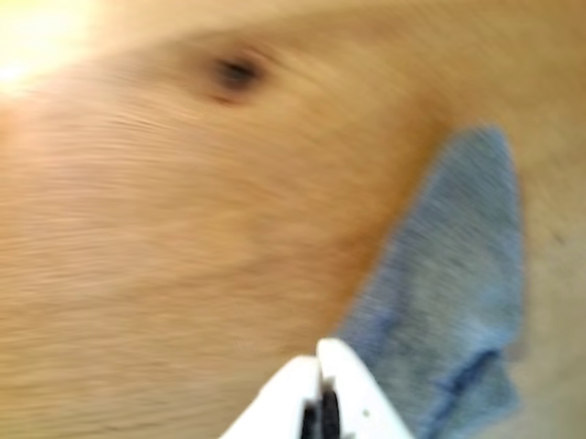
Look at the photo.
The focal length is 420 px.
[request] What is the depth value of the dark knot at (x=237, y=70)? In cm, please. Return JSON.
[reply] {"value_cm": 14.7}
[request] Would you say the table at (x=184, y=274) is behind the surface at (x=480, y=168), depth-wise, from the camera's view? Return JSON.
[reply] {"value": false}
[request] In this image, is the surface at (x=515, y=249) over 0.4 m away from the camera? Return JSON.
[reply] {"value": false}
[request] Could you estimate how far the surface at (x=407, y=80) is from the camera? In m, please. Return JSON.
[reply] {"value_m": 0.159}
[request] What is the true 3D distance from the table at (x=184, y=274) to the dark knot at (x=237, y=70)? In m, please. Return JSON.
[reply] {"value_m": 0.077}
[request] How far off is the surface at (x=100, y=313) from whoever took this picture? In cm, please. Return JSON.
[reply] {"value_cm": 13.7}
